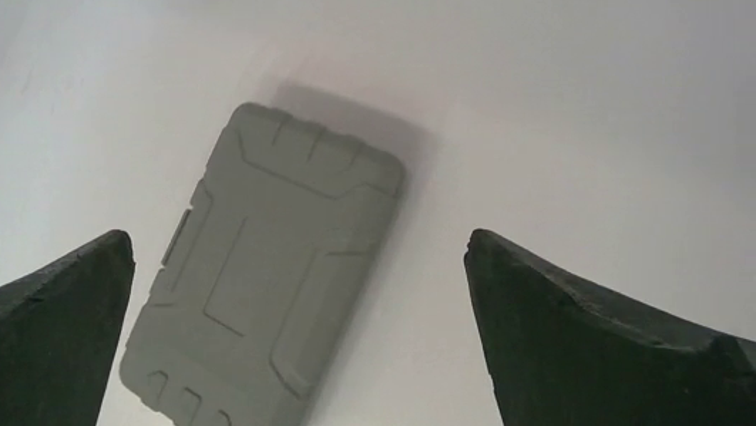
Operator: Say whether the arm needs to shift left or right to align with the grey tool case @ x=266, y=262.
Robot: left
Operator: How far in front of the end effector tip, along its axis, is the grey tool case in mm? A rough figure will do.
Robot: 86
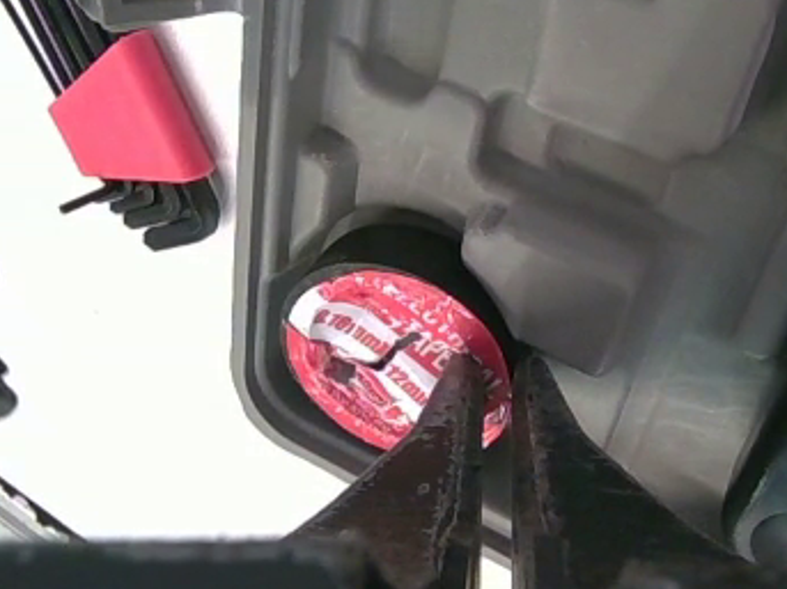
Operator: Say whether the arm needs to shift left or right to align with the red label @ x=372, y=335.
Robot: left
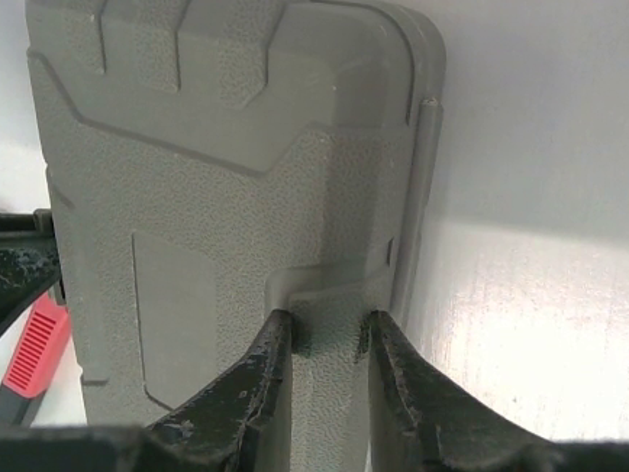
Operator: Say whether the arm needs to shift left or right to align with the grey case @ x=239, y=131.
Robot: left
